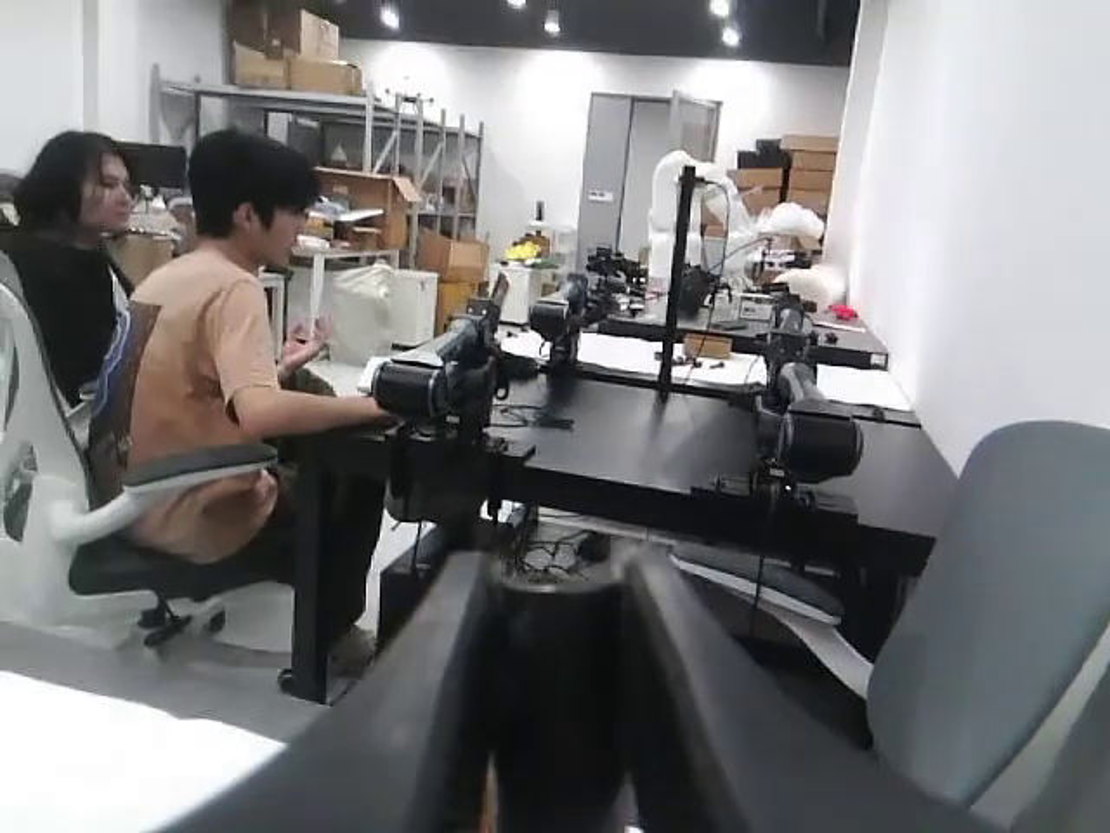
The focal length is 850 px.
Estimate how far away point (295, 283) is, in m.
5.115
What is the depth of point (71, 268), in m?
2.078
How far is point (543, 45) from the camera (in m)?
6.926
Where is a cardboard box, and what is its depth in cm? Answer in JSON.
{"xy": [807, 160], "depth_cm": 603.0}
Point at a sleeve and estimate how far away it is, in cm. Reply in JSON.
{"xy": [240, 339], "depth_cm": 149.3}
